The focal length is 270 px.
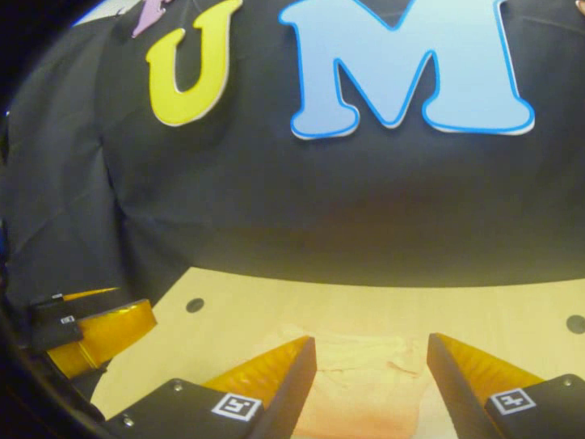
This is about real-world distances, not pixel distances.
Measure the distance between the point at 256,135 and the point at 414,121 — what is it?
0.26m

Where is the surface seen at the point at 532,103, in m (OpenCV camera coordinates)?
(0.313, -0.198, 0.208)

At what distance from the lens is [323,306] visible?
1.729ft

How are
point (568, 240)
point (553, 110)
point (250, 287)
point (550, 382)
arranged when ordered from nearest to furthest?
point (550, 382) < point (553, 110) < point (568, 240) < point (250, 287)

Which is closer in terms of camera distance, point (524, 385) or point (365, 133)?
point (524, 385)

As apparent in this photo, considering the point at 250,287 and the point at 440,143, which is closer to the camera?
the point at 440,143

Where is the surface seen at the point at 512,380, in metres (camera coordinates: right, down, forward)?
(0.080, 0.075, 0.055)

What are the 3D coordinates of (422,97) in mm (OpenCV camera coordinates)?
(163, -194, 285)

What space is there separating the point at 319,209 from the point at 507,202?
325 mm

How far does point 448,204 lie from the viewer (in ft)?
1.16

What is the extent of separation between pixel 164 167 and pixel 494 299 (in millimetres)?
815

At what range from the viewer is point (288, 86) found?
36.8 centimetres

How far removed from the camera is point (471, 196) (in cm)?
32.8

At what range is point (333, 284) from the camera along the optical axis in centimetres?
58.0

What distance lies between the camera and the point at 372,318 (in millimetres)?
458

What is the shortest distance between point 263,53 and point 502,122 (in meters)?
0.40

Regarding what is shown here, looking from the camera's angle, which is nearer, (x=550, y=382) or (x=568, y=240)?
(x=550, y=382)

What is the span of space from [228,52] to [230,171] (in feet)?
0.88

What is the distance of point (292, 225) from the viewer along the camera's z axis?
19.91 inches

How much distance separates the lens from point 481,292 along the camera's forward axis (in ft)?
1.37

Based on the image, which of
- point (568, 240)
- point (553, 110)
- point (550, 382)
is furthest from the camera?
point (568, 240)

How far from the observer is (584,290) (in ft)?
0.87

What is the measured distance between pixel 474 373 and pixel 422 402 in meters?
0.32
